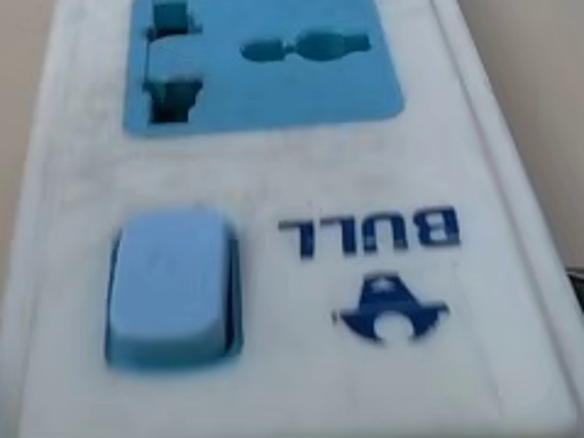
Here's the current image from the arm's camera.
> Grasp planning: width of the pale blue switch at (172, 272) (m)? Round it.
Around 0.01m.
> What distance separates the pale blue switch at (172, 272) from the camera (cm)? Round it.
Around 9cm.
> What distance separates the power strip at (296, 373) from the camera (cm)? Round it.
Around 8cm.
